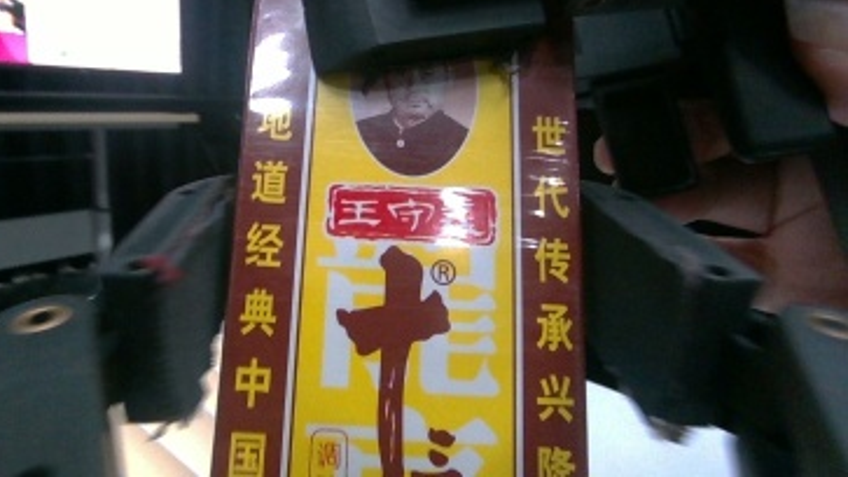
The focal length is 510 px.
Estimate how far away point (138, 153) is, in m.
2.260
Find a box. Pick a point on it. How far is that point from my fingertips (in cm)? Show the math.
Where the fingertips would meet: at (396, 230), depth ~ 11.4 cm
Box: at (402, 337), depth ~ 7.3 cm
Forward = object depth - fingertip depth = 7.3 - 11.4 = -4.1 cm
Right of the fingertips ~ -0.2 cm
Down from the fingertips ~ 1.3 cm
Distance = sqrt(forward**2 + right**2 + down**2) = sqrt((-4.1)**2 + (-0.2)**2 + 1.3**2) = 4.3 cm
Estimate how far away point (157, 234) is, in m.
0.073
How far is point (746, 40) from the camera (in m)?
0.095
